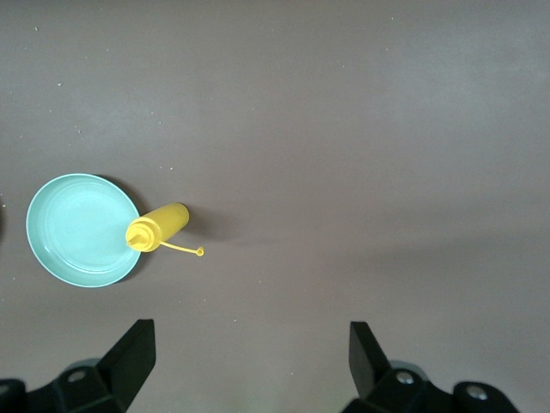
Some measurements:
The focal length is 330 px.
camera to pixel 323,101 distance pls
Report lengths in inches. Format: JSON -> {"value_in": 21.2}
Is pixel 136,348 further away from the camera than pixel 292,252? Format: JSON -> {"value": false}
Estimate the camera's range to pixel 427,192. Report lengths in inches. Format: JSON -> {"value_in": 22.1}
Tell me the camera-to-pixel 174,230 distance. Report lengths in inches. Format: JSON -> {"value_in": 19.6}
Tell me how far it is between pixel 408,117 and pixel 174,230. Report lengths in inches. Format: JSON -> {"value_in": 16.2}
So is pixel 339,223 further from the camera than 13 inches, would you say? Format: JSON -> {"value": true}
